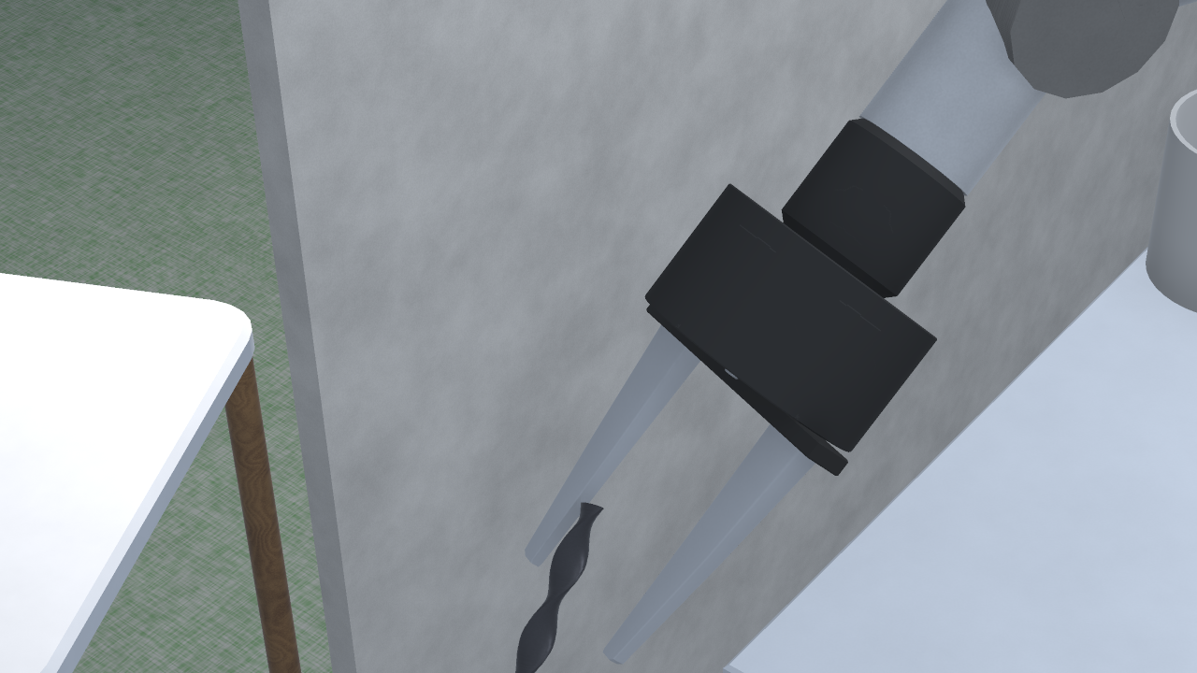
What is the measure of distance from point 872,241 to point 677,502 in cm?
76.2

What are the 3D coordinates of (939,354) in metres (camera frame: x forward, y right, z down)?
(1.655, 0.263, 0.014)

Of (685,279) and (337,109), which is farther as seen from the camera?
(337,109)

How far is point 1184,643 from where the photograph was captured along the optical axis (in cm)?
96.7

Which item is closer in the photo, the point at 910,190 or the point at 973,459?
the point at 910,190

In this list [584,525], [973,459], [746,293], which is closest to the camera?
[746,293]

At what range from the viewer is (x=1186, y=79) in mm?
1863

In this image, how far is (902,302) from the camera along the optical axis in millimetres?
1562

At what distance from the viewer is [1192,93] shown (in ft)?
3.787

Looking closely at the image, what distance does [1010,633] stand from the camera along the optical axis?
0.974 metres

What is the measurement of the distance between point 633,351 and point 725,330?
2.100ft

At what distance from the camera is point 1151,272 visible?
1.178 metres

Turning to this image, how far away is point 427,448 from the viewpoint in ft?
3.738

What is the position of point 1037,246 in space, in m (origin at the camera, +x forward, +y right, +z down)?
(1.732, 0.354, -0.073)

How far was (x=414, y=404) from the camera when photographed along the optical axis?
3.655 ft

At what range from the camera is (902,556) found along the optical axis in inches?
39.94

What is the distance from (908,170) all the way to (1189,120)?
57.1 centimetres

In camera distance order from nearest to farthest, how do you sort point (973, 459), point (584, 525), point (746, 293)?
point (746, 293) < point (584, 525) < point (973, 459)

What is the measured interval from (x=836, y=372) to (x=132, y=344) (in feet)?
3.624

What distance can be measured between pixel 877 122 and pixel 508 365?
21.35 inches

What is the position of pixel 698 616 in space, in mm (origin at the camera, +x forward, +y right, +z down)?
(1487, 69, 194)

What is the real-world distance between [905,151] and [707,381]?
725 mm
